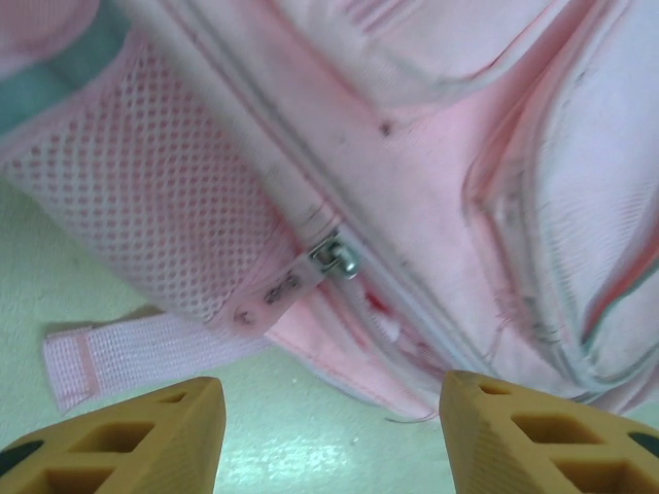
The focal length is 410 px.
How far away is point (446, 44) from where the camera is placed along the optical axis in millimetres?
104

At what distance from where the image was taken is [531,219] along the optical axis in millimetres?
125

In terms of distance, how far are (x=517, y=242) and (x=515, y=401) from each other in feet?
0.226

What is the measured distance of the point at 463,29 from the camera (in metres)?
0.105

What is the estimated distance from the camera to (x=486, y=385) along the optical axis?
0.082 m

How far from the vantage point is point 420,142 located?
0.120 m

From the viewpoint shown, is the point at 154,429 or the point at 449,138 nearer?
the point at 154,429

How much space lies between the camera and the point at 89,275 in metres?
0.140

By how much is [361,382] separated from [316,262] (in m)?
0.069

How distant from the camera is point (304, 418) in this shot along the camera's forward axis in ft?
0.592

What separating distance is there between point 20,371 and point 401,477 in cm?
17.7

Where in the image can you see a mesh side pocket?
(154, 196)

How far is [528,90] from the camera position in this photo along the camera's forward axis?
129mm

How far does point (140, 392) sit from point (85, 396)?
0.018 meters

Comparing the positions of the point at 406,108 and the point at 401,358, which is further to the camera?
the point at 401,358

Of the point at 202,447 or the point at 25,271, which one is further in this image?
the point at 25,271

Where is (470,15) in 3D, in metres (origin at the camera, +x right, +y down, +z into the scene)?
(0.038, -0.061, 0.105)

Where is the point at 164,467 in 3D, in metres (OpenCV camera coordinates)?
(-0.026, 0.035, 0.064)
